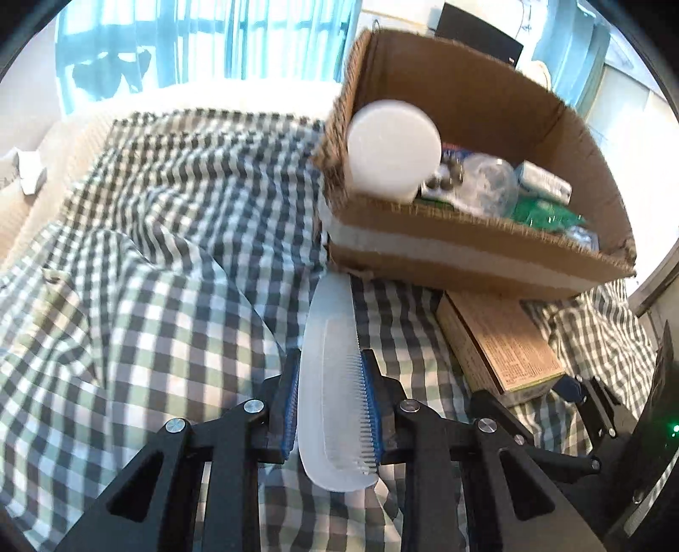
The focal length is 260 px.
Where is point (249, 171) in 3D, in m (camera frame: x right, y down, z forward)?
(-0.083, -0.124, 0.241)

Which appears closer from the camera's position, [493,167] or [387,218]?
[387,218]

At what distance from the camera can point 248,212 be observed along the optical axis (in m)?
0.22

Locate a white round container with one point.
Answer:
[392, 148]

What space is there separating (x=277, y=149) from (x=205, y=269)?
16.2 centimetres

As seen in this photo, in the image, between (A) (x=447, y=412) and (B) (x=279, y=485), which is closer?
(B) (x=279, y=485)

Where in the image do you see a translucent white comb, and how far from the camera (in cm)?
(329,374), 11.6 cm

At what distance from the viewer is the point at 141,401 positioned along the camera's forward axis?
4.23 inches

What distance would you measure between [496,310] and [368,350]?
0.13 m

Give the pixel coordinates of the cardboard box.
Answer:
(467, 237)

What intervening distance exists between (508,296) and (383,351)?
124 millimetres

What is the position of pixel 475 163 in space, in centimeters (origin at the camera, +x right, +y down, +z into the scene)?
(11.6, -10.2, 16.7)

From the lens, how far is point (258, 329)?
0.551 ft

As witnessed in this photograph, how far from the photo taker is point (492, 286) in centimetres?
17.1

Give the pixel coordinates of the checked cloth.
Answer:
[169,254]

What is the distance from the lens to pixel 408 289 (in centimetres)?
20.7

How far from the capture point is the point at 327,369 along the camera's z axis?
118 millimetres

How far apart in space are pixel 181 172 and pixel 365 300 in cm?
24.2

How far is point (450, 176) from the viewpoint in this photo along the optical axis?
167 mm

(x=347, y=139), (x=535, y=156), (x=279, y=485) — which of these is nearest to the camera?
(x=347, y=139)

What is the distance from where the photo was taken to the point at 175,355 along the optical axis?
0.418 feet
